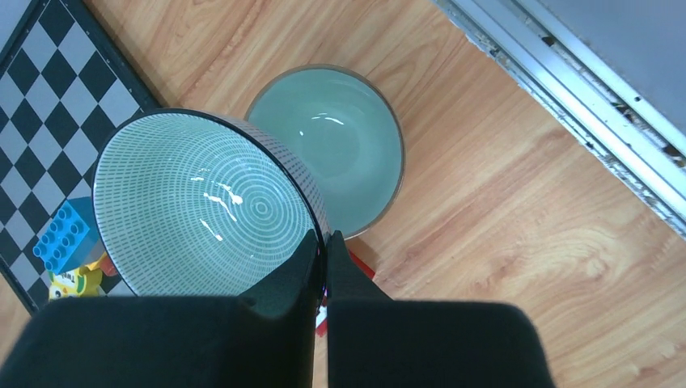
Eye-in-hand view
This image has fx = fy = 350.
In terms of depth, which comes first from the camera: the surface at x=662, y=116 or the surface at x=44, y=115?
surface at x=662, y=116
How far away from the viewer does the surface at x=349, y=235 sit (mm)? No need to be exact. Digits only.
239
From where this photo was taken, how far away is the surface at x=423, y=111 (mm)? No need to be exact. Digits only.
270
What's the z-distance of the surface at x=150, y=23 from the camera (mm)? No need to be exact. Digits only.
330
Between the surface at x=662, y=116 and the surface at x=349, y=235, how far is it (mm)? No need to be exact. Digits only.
227
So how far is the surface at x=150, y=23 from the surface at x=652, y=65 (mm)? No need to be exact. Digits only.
410
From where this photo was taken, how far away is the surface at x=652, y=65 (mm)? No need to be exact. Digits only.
231
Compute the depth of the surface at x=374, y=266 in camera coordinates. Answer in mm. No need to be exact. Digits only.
301
